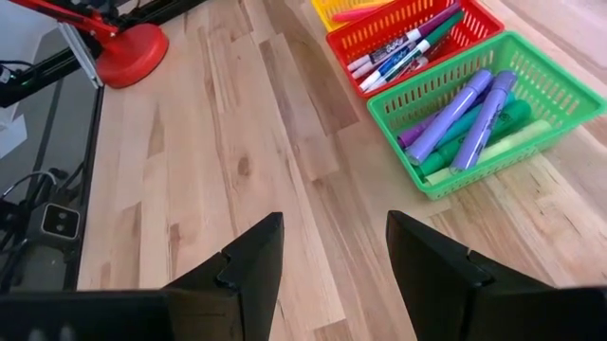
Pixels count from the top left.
1. I need the distance between the fingertips and the purple marker located at [418, 152]. [m] Reply in plain English.
From the end effector fingertips to the purple marker located at [418, 152] it is 0.196 m.
2. I need the distance between the fingertips and the red basket located at [363, 36]. [m] Reply in plain English.
From the end effector fingertips to the red basket located at [363, 36] it is 0.326 m.
3. I need the distance between the fingertips and the green basket located at [565, 103]. [m] Reply in plain English.
From the end effector fingertips to the green basket located at [565, 103] it is 0.261 m.
